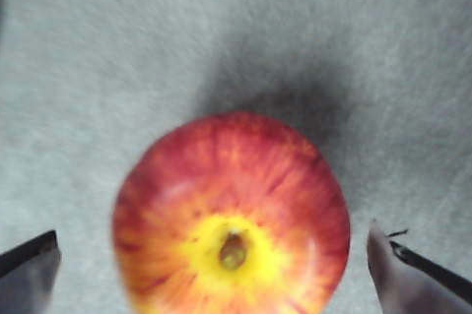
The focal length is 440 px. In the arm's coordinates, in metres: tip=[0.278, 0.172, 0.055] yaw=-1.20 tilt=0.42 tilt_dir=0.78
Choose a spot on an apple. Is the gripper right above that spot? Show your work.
Apple: pixel (231, 232)
Going straight down, the gripper lands at: (218, 243)
Gap right in the picture ≈ 0.005 m
Gap up in the picture ≈ 0.005 m
Picture right, in the arm's axes = (cos(yaw), sin(yaw)) = (cos(-1.20), sin(-1.20)) = (0.362, -0.932)
Picture up, in the arm's axes = (-sin(yaw), cos(yaw)) = (0.932, 0.362)
Move = gap right · picture right + gap up · picture up = 0.005 · (0.362, -0.932) + 0.005 · (0.932, 0.362) = (0.006, -0.003) m
New position = tip + move = (0.278, 0.172) + (0.006, -0.003) = (0.284, 0.169) m
Distance to move = √(0.006² + (-0.003)²) = 0.007 m
Lined up (within 0.02 m)? 0.007 < 0.02, so yes
